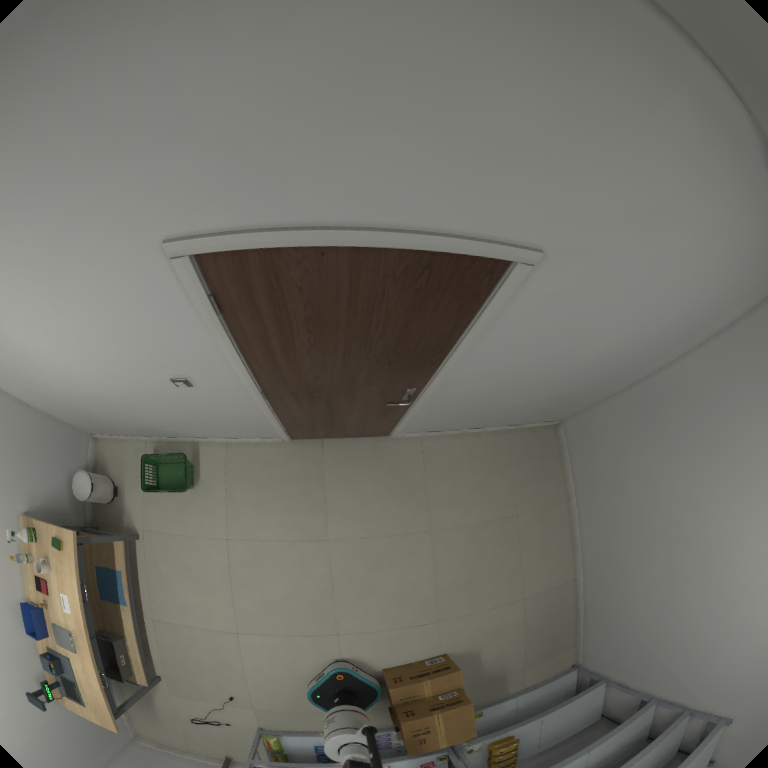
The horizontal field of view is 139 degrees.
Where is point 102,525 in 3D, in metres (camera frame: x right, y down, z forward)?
(-2.478, 1.246, 1.812)

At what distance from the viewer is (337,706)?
1.259 m

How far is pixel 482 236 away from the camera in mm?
649

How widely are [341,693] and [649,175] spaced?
3.009 m

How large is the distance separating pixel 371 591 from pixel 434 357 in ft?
6.225

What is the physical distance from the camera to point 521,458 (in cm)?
264.8

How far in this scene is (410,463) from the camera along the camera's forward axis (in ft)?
8.184

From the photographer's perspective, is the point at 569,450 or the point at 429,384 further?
the point at 569,450

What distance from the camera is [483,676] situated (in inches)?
71.95

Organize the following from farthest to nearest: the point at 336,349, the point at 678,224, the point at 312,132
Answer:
1. the point at 336,349
2. the point at 678,224
3. the point at 312,132

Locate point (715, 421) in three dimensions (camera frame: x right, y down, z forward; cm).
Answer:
(200.7, 22.7, 115.7)

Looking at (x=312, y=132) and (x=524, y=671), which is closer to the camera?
(x=312, y=132)

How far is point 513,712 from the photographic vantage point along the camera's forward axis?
159.0 centimetres

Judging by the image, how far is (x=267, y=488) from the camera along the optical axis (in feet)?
7.372

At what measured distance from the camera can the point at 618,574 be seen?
1.775 meters

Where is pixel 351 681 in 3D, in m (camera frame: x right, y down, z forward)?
(-0.236, 2.164, 1.582)

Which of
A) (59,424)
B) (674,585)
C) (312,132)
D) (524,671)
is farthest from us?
(524,671)

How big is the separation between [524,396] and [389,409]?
0.853m

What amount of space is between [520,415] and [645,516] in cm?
132.9

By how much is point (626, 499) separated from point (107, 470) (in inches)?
172.39

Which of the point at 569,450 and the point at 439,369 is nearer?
the point at 439,369

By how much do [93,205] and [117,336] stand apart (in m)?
0.585

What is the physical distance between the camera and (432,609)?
205.6 centimetres
